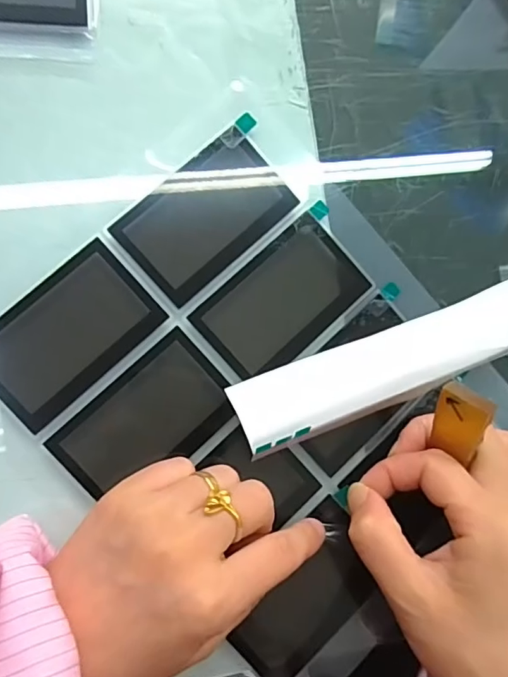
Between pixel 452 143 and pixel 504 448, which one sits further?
pixel 452 143

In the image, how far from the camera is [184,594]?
0.177 metres

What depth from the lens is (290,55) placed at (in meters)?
0.286

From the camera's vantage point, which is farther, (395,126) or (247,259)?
(395,126)

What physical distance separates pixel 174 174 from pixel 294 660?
0.248 meters

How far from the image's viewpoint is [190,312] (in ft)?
0.825

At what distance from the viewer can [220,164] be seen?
264 millimetres

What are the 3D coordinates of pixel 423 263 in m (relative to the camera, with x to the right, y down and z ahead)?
(0.091, -0.040, 0.281)

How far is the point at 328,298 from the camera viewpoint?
0.269m

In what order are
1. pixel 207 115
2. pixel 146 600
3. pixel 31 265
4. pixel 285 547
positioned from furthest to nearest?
pixel 207 115, pixel 31 265, pixel 285 547, pixel 146 600

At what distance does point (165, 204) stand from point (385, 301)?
12.3 centimetres

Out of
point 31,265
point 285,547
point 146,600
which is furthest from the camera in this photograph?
point 31,265

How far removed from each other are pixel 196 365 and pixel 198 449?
0.041m

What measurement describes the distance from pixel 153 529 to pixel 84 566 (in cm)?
3.2

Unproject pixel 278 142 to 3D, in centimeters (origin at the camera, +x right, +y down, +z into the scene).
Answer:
(1.2, -10.3, 27.5)

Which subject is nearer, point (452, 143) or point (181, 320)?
point (181, 320)

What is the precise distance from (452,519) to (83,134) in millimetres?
250

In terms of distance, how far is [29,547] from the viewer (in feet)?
0.601

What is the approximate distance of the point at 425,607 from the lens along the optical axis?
20.3 cm

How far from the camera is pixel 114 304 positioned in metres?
0.246

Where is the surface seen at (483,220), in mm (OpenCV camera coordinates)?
(126, -64, 290)

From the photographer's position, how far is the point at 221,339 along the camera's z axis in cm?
25.3
